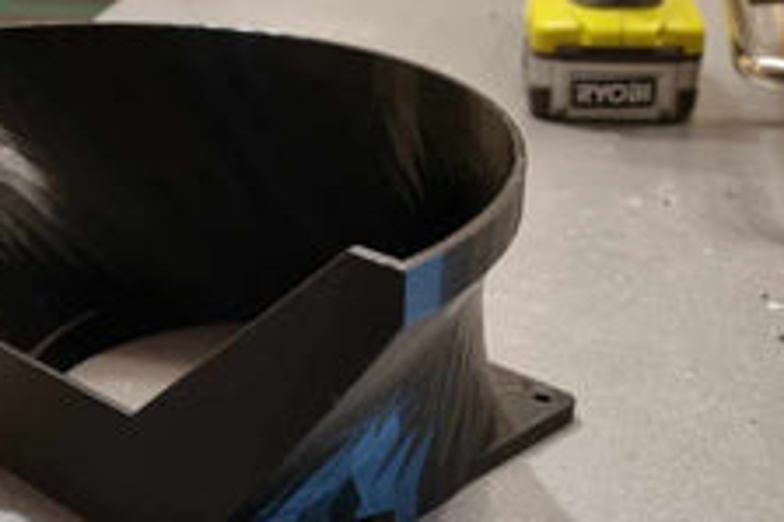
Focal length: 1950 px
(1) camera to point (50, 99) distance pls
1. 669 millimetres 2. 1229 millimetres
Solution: 1.
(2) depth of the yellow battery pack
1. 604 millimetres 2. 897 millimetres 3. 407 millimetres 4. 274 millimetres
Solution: 2.
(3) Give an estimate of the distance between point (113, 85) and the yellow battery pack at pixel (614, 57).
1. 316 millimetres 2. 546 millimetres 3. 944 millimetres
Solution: 1.
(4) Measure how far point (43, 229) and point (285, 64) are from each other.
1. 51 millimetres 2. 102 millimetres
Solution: 2.
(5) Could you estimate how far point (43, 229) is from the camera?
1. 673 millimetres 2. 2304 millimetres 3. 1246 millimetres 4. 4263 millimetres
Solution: 1.
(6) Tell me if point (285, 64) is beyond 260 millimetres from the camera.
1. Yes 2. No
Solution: 1.
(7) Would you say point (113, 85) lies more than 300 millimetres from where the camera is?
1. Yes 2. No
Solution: 1.
